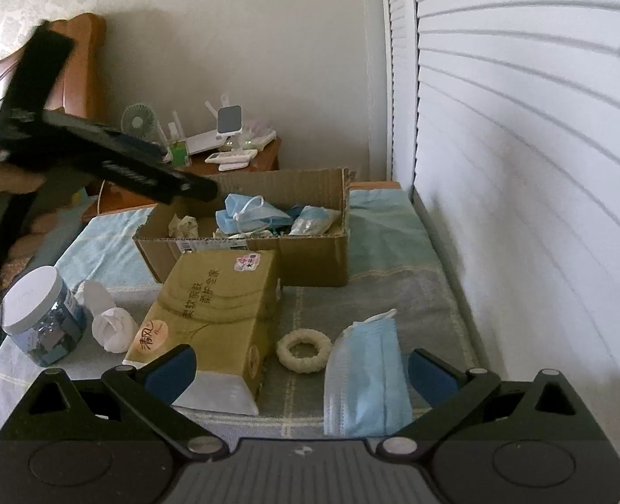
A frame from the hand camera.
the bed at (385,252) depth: 0.36 m
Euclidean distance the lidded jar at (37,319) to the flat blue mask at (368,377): 0.32 m
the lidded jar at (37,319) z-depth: 0.25 m
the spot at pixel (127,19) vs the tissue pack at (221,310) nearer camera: The tissue pack at (221,310)
